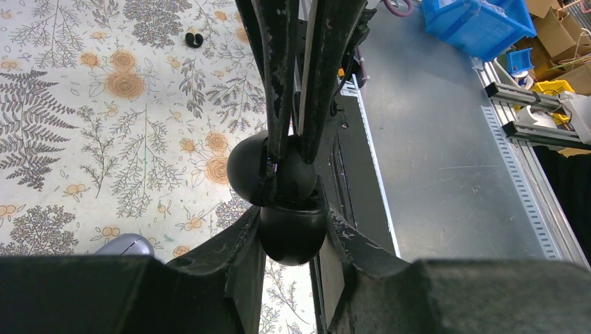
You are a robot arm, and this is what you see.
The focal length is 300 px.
Input: Depth reading at the spot at pixel (416, 69)?
Output: approx. 0.649 metres
Input: From the camera, how far is the spot at pixel (81, 216)?
Output: approx. 0.315 metres
Input: What is the distance between the spot at pixel (35, 45) and the spot at pixel (333, 281), measured point to point?
Output: approx. 0.484 metres
